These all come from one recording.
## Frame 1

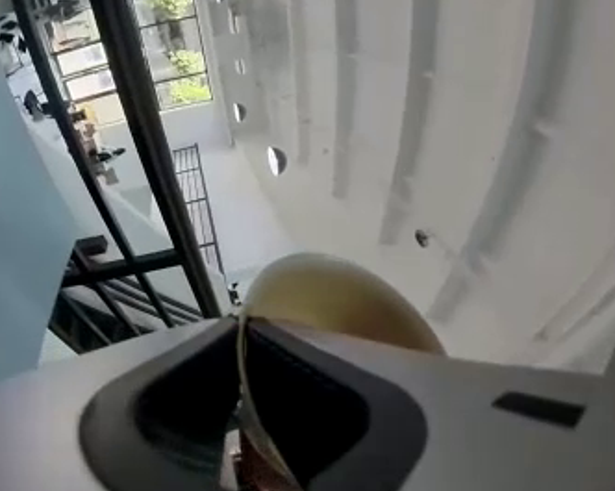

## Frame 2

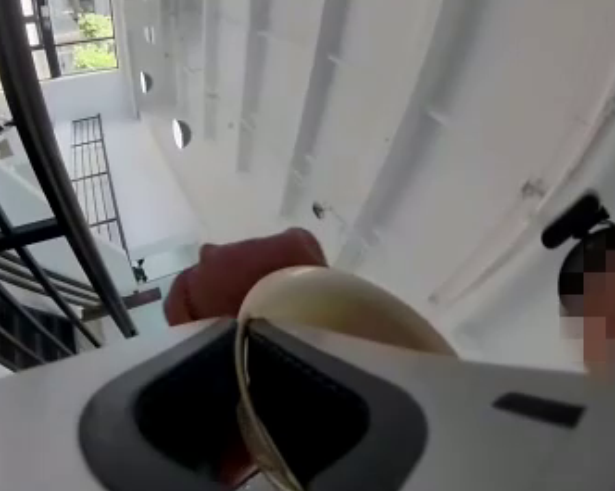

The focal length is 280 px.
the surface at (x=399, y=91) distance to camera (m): 2.53
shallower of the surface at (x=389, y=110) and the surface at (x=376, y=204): surface at (x=389, y=110)
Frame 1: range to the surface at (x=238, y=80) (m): 6.04
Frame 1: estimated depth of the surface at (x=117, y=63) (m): 0.42
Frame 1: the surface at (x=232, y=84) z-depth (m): 6.10
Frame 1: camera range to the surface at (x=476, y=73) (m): 2.39
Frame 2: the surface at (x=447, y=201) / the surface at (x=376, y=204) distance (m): 0.84
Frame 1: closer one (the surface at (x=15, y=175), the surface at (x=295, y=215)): surface at (x=15, y=175)
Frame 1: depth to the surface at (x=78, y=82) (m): 4.45
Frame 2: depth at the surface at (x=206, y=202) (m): 4.96
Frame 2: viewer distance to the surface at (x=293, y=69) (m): 3.49
